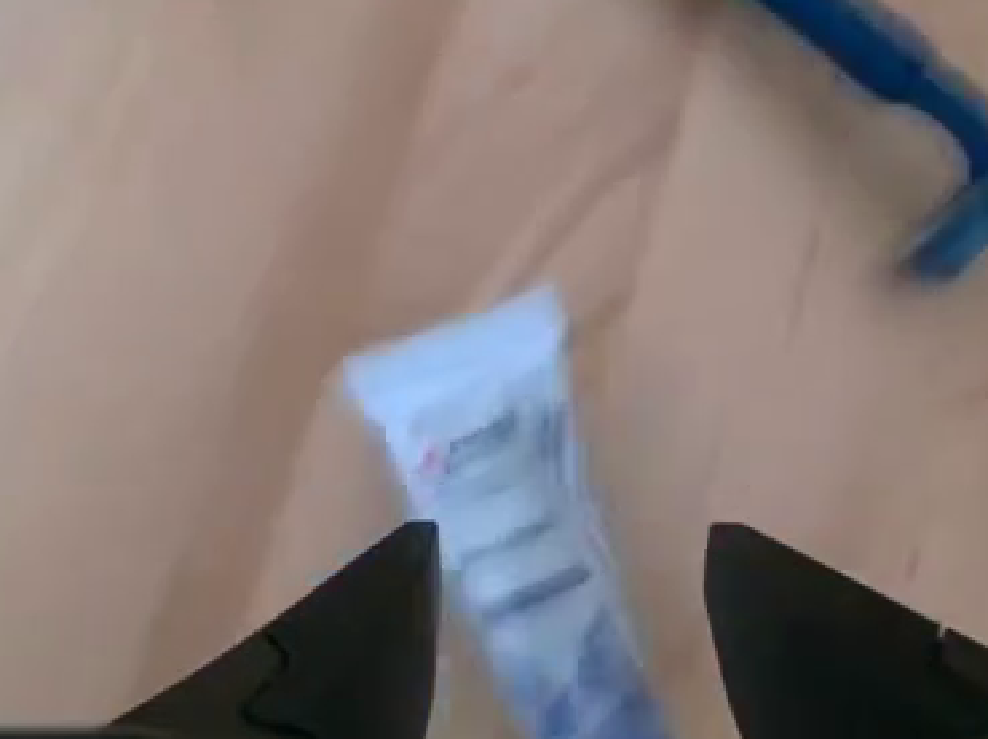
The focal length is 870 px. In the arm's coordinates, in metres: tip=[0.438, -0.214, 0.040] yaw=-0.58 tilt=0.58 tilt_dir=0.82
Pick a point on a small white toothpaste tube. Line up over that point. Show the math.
Small white toothpaste tube: pixel (534, 609)
Where the gripper would land: (545, 577)
Error right in the picture ≈ -0.002 m
Error up in the picture ≈ -0.005 m
Picture right, in the arm's axes = (cos(yaw), sin(yaw)) = (cos(-0.58), sin(-0.58)) = (0.836, -0.548)
Picture up, in the arm's axes = (-sin(yaw), cos(yaw)) = (0.548, 0.836)
Move = error right * picture right + error up * picture up = -0.002 * (0.836, -0.548) + (-0.005) * (0.548, 0.836) = (-0.004, -0.003) m
New position = tip + move = (0.438, -0.214) + (-0.004, -0.003) = (0.434, -0.217) m
Distance to move = sqrt((-0.004)^2 + (-0.003)^2) = 0.005 m
Already lined up (within 0.02 m)? 0.005 < 0.02, so yes
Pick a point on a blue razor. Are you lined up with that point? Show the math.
Blue razor: pixel (874, 76)
Where the gripper would land: (545, 577)
Error right in the picture ≈ 0.055 m
Error up in the picture ≈ 0.082 m
Picture right, in the arm's axes = (cos(yaw), sin(yaw)) = (cos(-0.58), sin(-0.58)) = (0.836, -0.548)
Picture up, in the arm's axes = (-sin(yaw), cos(yaw)) = (0.548, 0.836)
Move = error right * picture right + error up * picture up = 0.055 * (0.836, -0.548) + 0.082 * (0.548, 0.836) = (0.091, 0.038) m
New position = tip + move = (0.438, -0.214) + (0.091, 0.038) = (0.529, -0.176) m
Distance to move = sqrt(0.091^2 + 0.038^2) = 0.099 m
Lined up (within 0.02 m)? 0.099 >= 0.02, so no
